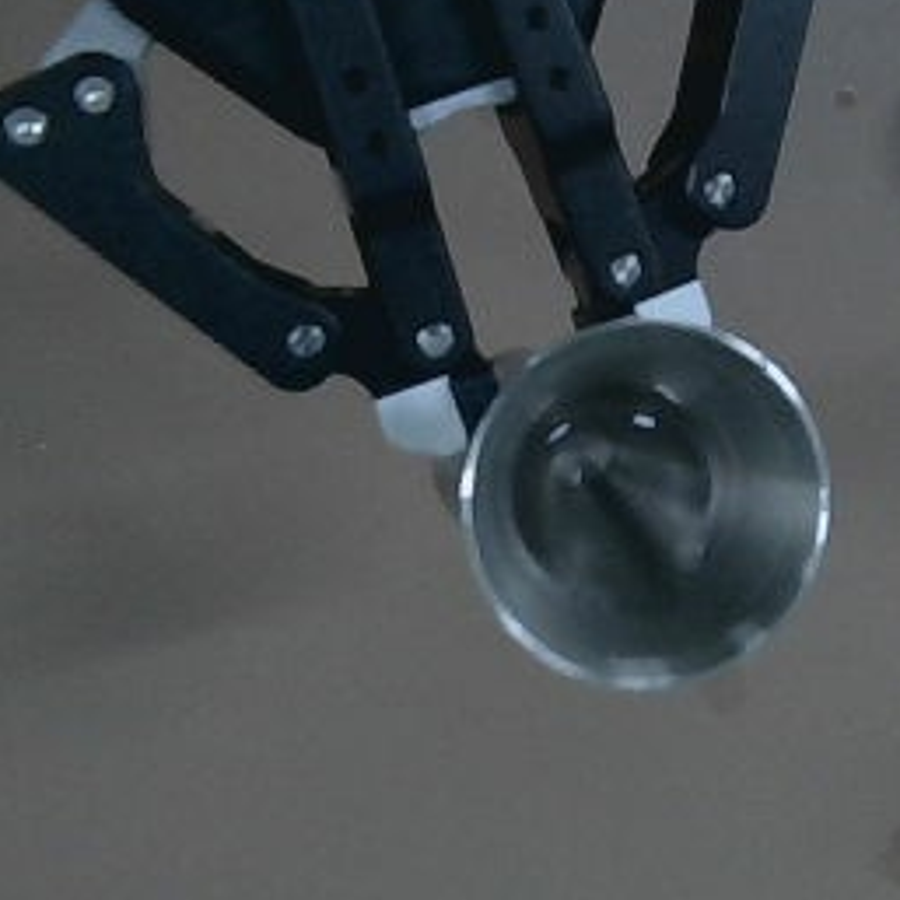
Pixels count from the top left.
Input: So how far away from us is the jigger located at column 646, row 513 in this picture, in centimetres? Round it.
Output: 24cm.
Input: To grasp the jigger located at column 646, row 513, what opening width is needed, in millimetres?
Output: Roughly 51mm.
